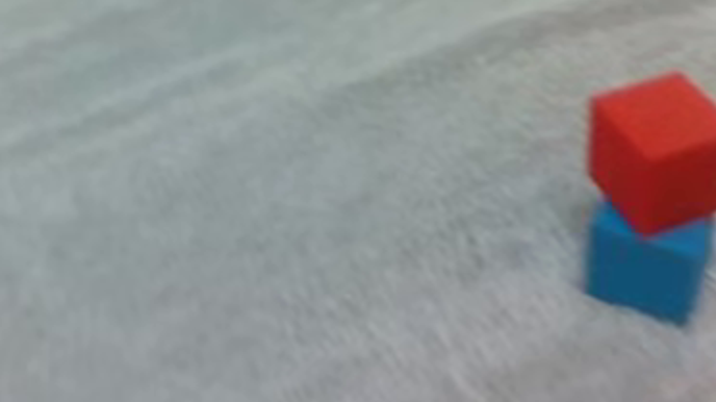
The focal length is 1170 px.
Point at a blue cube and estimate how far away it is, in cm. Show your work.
Pixel: (651, 276)
Edge pixels: (590, 252), (703, 273)
Apparent size = √((703 - 590)² + (273 - 252)²) = 115 px
Physical size ≈ 3.8 cm
Distance = focal length × physical size / apparent size = 1170 × 3.8 / 115 = 38.7 cm
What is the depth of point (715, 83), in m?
0.49
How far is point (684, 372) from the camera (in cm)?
40.5
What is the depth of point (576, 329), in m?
0.42
